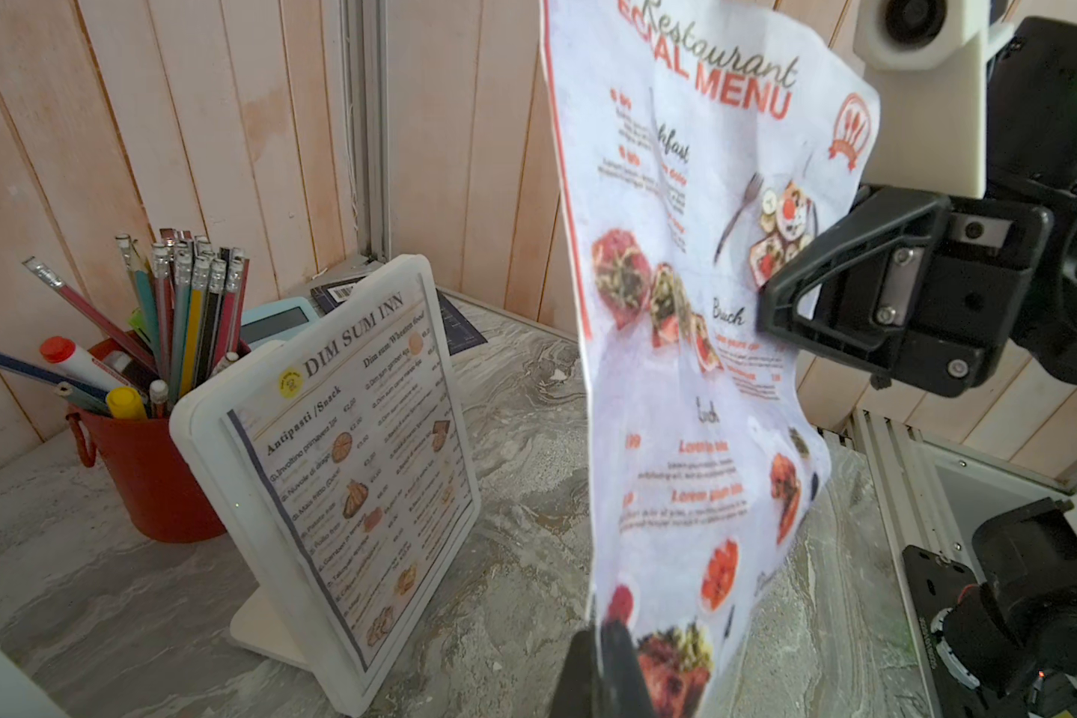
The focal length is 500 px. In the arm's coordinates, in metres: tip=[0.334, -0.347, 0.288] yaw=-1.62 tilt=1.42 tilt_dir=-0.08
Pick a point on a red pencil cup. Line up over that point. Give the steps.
Red pencil cup: at (166, 502)
Spot straight below the gripper: below the image
Offset right in the image ≈ -0.250 m
Offset up in the image ≈ 0.173 m
Image right, in the arm's axes = (cos(yaw), sin(yaw)) = (cos(-1.62), sin(-1.62)) = (-0.049, -0.999)
Image up, in the arm's axes = (-sin(yaw), cos(yaw)) = (0.999, -0.049)
Move = offset right · image right + offset up · image up = -0.250 · (-0.049, -0.999) + 0.173 · (0.999, -0.049) = (0.185, 0.241) m
Target = tip + move = (0.334, -0.347) + (0.185, 0.241) = (0.519, -0.106) m
Distance to move = √(0.185² + 0.241²) = 0.304 m
Lined up before moving (within 0.02 m)? 0.304 ≥ 0.02, so no
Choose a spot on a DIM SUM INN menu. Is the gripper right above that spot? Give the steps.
DIM SUM INN menu: at (340, 417)
Spot straight below the gripper: below the image
Offset right in the image ≈ -0.117 m
Offset up in the image ≈ 0.149 m
Image right, in the arm's axes = (cos(yaw), sin(yaw)) = (cos(-1.62), sin(-1.62)) = (-0.049, -0.999)
Image up, in the arm's axes = (-sin(yaw), cos(yaw)) = (0.999, -0.049)
Move = offset right · image right + offset up · image up = -0.117 · (-0.049, -0.999) + 0.149 · (0.999, -0.049) = (0.155, 0.110) m
Target = tip + move = (0.334, -0.347) + (0.155, 0.110) = (0.489, -0.237) m
Distance to move = √(0.155² + 0.110²) = 0.190 m
Lined up (within 0.02 m)? 0.190 ≥ 0.02, so no
